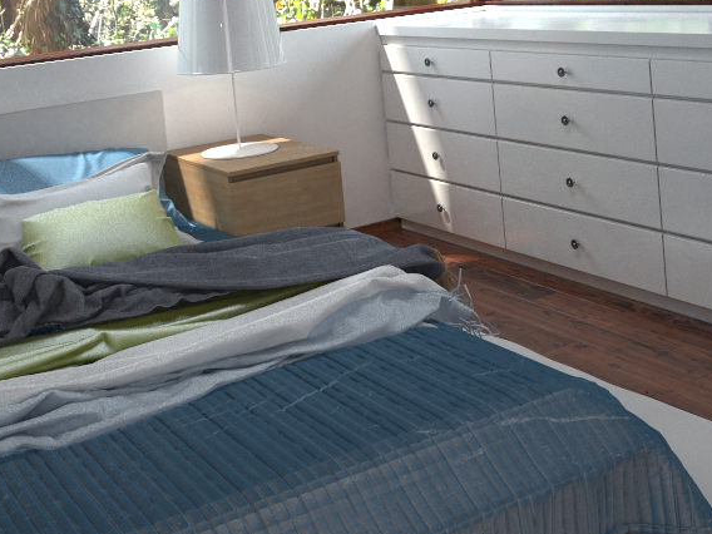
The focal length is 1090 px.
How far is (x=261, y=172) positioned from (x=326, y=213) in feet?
0.95

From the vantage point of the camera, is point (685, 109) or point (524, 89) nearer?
point (685, 109)

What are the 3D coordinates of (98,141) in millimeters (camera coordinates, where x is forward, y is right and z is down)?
(3995, -941, -451)

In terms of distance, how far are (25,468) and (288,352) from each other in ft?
2.04

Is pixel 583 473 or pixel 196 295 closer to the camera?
pixel 583 473

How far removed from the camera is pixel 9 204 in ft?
10.9

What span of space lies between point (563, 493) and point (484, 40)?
2195mm

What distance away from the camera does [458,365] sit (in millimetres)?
2472

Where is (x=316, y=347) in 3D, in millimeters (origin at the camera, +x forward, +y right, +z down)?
(2579, -89, 175)

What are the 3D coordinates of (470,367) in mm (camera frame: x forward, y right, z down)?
(2452, 244, 206)

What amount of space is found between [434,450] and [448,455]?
0.09ft

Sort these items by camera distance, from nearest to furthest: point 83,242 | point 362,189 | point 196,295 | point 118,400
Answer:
point 118,400 → point 196,295 → point 83,242 → point 362,189

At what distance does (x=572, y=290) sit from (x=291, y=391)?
1666 mm

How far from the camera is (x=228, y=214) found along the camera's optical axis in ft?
12.2

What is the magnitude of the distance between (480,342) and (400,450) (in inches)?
21.0

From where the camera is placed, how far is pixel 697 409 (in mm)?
2886

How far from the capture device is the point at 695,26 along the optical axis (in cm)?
331

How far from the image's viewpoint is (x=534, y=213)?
3957 mm

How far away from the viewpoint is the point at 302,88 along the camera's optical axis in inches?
175

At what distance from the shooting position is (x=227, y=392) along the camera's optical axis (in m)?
2.44

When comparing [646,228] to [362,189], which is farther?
[362,189]

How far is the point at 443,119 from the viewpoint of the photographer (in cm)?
430

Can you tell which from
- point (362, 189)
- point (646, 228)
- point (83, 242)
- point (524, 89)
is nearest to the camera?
point (83, 242)
